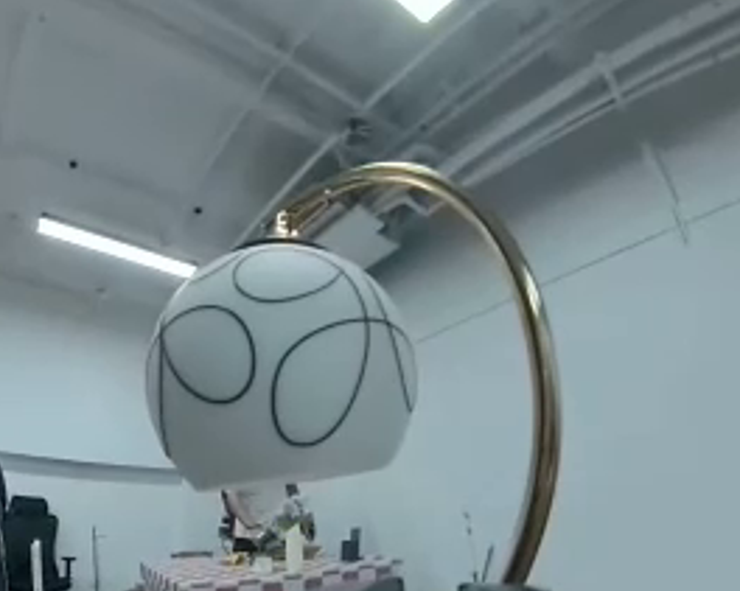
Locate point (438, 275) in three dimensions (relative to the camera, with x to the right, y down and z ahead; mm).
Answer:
(484, -147, 2988)

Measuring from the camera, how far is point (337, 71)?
2.665 m

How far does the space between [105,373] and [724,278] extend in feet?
15.825

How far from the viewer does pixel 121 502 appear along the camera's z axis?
341.5cm

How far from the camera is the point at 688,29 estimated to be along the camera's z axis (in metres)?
1.436

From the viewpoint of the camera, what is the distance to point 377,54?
2568 millimetres

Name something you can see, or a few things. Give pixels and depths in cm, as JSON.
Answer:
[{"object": "white globe shade", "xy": [284, 365], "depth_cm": 15.2}]

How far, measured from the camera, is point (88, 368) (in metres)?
3.706

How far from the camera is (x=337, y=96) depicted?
2.608 metres

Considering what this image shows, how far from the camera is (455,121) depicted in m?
2.746

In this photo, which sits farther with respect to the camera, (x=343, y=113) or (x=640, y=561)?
(x=343, y=113)

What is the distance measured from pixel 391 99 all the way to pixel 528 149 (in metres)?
1.090

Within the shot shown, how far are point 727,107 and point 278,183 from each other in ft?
10.099

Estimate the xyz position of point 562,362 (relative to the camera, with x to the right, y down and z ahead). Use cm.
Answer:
(100.2, 33.3, 203.4)

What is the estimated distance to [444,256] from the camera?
3.012 metres

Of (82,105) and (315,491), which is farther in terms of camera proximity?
(315,491)

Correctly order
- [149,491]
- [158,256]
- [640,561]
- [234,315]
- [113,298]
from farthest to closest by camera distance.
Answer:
[113,298] > [149,491] > [158,256] > [640,561] > [234,315]

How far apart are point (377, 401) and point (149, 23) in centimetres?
293.3
